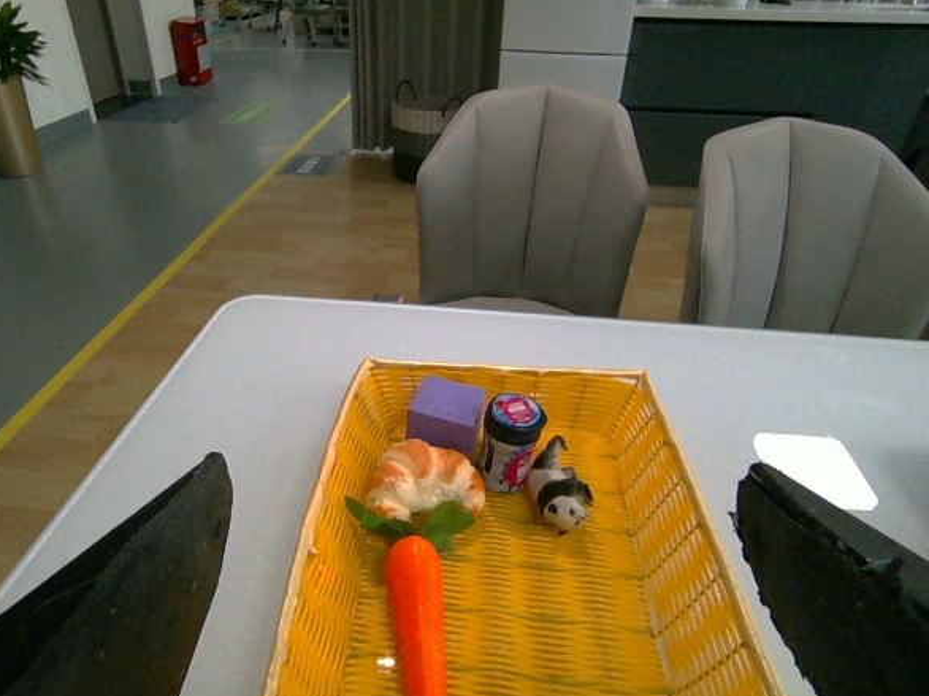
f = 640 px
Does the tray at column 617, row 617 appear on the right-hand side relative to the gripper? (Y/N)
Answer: Y
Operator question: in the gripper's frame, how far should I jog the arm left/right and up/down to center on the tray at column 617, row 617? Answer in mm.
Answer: right by 132 mm and down by 322 mm
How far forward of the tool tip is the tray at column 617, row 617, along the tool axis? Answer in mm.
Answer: 215 mm
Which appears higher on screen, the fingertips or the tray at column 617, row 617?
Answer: the fingertips
